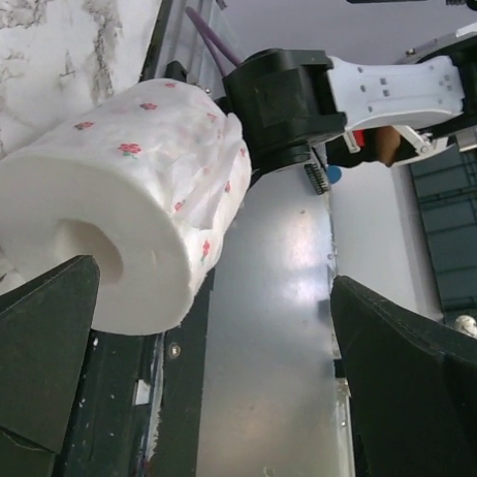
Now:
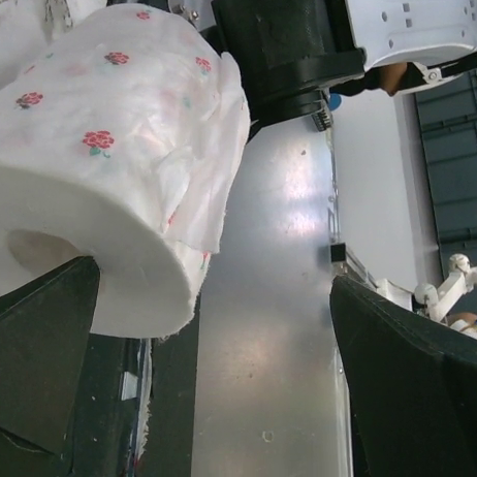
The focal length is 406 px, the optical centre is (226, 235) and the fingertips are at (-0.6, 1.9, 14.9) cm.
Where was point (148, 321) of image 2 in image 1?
[153, 312]
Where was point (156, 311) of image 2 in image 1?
[161, 298]
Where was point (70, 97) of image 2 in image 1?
[113, 125]
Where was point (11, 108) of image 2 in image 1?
[70, 130]
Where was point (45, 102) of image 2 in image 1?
[95, 127]
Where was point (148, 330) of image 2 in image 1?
[153, 323]
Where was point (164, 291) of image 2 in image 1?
[169, 274]
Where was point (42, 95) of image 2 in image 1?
[93, 123]
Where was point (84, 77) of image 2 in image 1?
[123, 115]
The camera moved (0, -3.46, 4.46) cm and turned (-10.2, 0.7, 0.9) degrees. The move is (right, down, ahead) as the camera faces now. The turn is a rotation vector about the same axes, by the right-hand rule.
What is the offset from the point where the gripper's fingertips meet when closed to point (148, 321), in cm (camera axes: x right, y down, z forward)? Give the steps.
In image 1: (153, 312)
Lens distortion: small
Without the rotation = (153, 312) rotated by (10.2, -0.7, -0.9) degrees = (150, 240)
Shift in y = 240 - 321 = -81 px
Pixels from centre = 240 - 235 = 5 px
Depth = (focal length * move down - pixels from centre * move ahead) / shift = (406 * (-3.46) - 5 * 4.46) / (-81) = (-1404.76 - 22.3) / (-81) = -1427.06 / (-81) = 17.6 cm
Right of the camera = (x - centre x) * depth / focal length = (148 - 226) * 17.6 / 406 = -3.4 cm
Down from the camera = (y - centre y) * depth / focal length = (321 - 235) * 17.6 / 406 = 3.7 cm
Offset = (right, down, depth) - fingertips = (-3.4, 3.7, 17.6) - (-0.6, 1.9, 14.9) = (-2.8, 1.8, 2.7) cm
Between the fingers? no
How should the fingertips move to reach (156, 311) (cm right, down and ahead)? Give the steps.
In image 1: (161, 298)
Lens distortion: small
Without the rotation = (161, 298) rotated by (10.2, -0.7, -0.9) degrees = (157, 226)
Shift in y = 226 - 311 = -85 px
Pixels from centre = 226 - 235 = -9 px
Depth = (focal length * move down - pixels from centre * move ahead) / shift = (406 * (-3.46) - (-9) * 4.46) / (-85) = (-1404.76 - (-40.14)) / (-85) = -1364.62 / (-85) = 16.1 cm
Right of the camera = (x - centre x) * depth / focal length = (156 - 226) * 16.1 / 406 = -2.8 cm
Down from the camera = (y - centre y) * depth / focal length = (311 - 235) * 16.1 / 406 = 3.0 cm
Offset = (right, down, depth) - fingertips = (-2.8, 3.0, 16.1) - (-0.6, 1.9, 14.9) = (-2.2, 1.1, 1.2) cm
Between the fingers? maybe
